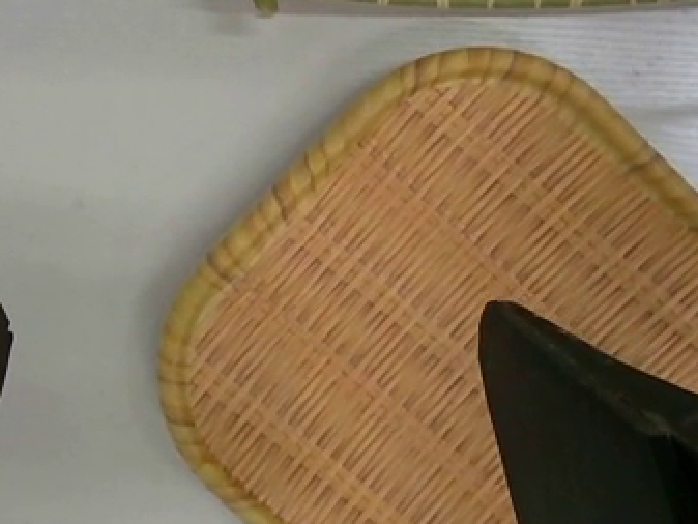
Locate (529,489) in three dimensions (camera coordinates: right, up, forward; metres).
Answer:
(0.027, -0.034, 0.126)

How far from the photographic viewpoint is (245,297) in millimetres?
293

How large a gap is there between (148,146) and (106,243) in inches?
1.62

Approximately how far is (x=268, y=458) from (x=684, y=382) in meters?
0.157

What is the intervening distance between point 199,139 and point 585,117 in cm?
14.0

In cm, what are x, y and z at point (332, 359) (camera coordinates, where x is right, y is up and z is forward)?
(-0.7, -3.6, 30.7)

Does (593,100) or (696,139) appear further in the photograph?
(696,139)

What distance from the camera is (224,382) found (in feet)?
0.979

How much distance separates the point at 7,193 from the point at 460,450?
20.1 centimetres

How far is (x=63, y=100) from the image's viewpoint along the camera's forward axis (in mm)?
299

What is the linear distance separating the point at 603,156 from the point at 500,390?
0.174 metres

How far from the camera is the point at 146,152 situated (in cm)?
30.3

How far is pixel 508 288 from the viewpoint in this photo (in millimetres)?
310

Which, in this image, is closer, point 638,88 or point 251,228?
point 251,228

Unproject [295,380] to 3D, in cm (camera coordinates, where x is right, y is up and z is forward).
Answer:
(-2.1, -4.4, 30.5)

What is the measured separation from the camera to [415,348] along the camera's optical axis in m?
0.311

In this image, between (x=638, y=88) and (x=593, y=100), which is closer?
(x=593, y=100)

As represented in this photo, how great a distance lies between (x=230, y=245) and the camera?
0.932 feet

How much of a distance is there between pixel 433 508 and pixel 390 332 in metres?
0.070

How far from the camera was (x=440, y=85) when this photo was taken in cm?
28.4

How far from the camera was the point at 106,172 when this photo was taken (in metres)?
0.303
